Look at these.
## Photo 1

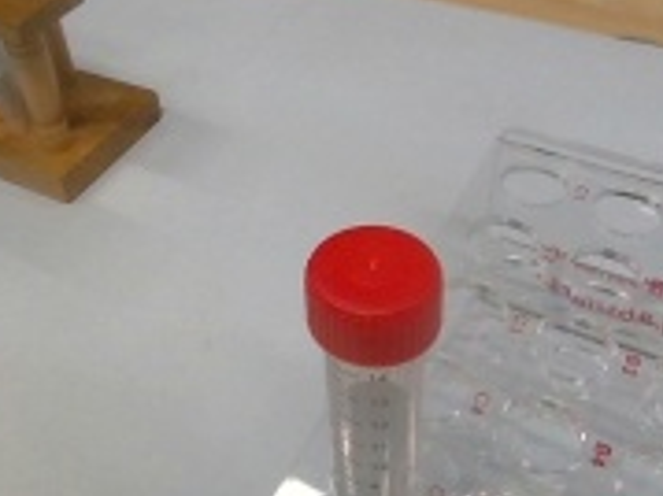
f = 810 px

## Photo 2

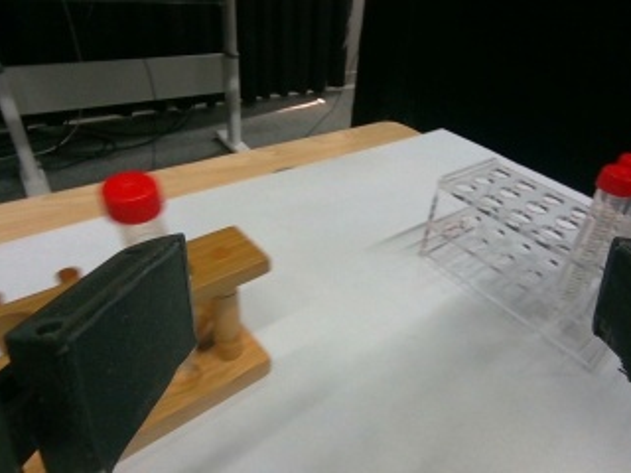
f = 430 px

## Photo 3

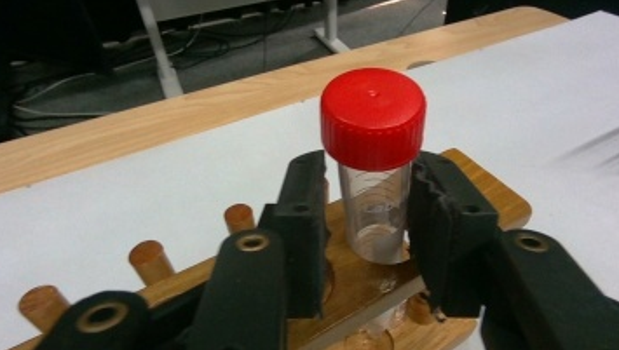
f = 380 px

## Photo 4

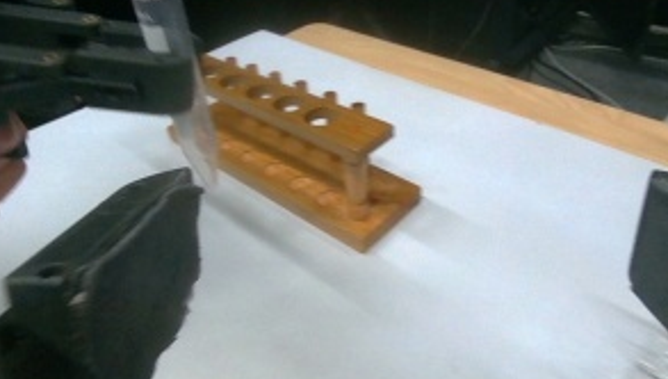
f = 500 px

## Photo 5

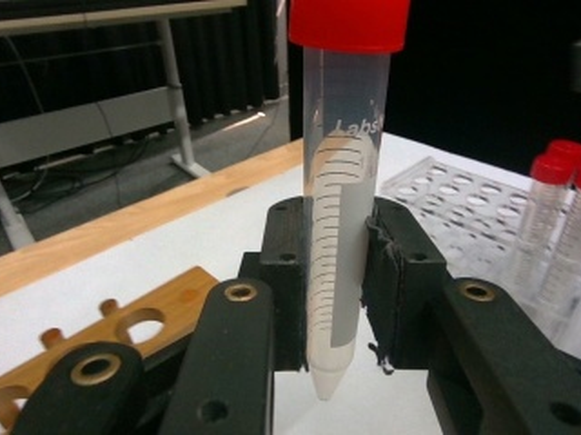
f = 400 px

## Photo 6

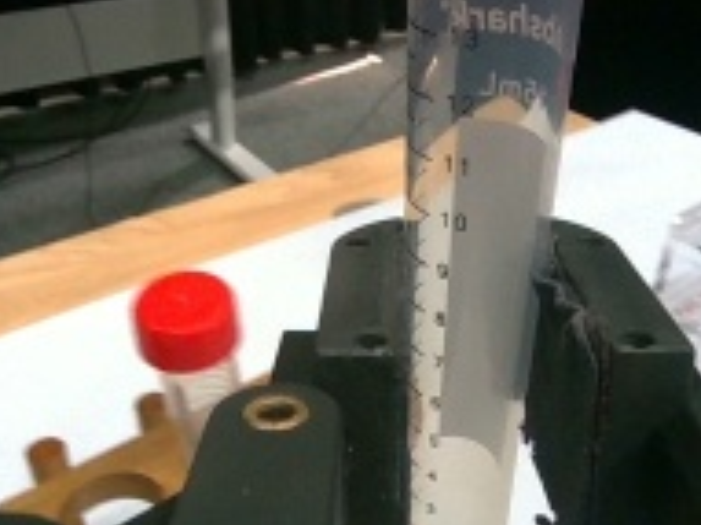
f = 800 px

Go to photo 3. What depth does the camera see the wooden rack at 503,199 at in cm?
About 11.4 cm
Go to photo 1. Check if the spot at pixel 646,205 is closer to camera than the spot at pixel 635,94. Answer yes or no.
Yes
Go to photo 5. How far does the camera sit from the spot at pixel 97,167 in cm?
About 193.3 cm
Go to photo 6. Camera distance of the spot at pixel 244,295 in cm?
About 39.7 cm
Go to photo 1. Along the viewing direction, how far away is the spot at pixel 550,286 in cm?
About 19.8 cm
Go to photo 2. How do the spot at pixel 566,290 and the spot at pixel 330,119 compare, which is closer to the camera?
The spot at pixel 566,290
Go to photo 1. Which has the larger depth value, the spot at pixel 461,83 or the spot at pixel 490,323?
The spot at pixel 461,83
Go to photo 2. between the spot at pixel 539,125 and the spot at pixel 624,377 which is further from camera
The spot at pixel 539,125
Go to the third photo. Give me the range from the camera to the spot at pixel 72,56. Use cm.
About 141.7 cm
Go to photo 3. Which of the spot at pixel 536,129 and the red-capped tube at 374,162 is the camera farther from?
The spot at pixel 536,129
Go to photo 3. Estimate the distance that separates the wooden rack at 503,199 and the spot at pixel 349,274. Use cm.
About 5.5 cm
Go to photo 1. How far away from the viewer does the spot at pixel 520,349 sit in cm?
About 18.5 cm
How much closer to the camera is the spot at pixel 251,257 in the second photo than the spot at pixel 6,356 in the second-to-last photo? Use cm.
6.8 cm
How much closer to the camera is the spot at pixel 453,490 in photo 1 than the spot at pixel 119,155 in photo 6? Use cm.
176.5 cm
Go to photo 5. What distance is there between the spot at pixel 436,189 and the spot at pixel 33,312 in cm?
About 33.6 cm
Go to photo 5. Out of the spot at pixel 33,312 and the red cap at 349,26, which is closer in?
The red cap at 349,26
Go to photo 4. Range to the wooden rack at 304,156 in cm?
About 40.6 cm
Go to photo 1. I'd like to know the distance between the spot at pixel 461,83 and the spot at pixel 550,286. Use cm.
About 19.7 cm
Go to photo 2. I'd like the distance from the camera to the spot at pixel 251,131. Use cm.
About 206.9 cm
